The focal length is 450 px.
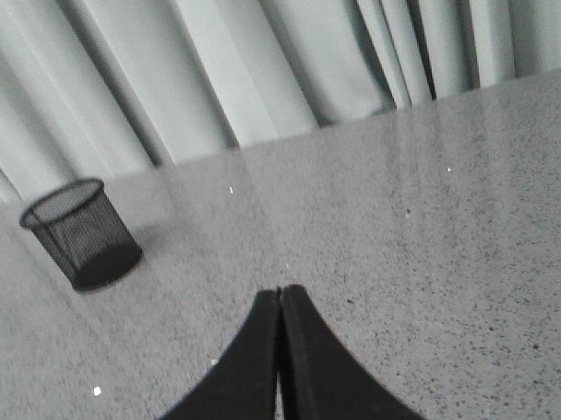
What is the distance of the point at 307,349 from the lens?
0.272 ft

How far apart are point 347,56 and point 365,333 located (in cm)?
43.2

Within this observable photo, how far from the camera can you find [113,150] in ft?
2.409

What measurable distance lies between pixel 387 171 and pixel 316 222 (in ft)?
0.344

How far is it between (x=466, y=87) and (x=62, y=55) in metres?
0.577

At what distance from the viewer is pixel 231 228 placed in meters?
0.510

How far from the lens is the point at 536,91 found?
0.539m

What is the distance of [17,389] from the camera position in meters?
0.403

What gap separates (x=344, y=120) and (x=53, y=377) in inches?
19.92

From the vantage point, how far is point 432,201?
430 mm

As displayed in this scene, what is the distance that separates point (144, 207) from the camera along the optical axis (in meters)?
0.628

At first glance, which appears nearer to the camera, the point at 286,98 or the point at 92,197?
the point at 92,197

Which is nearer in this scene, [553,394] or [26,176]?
[553,394]

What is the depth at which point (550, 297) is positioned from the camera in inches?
11.94

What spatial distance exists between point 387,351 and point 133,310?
0.827 ft

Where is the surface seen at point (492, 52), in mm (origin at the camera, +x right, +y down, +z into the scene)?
(276, -205, 587)

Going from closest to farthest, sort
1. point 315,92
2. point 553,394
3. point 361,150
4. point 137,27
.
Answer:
1. point 553,394
2. point 361,150
3. point 137,27
4. point 315,92

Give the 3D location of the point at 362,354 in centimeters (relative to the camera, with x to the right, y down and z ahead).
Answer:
(5.6, 10.0, 31.6)

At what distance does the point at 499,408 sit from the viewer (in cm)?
25.7

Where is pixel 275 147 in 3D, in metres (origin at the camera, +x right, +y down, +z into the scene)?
(-0.007, -0.091, 0.654)

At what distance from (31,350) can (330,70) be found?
50.4cm

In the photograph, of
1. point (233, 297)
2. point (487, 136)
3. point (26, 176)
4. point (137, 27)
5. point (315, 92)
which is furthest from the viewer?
point (26, 176)

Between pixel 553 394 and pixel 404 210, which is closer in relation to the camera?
pixel 553 394
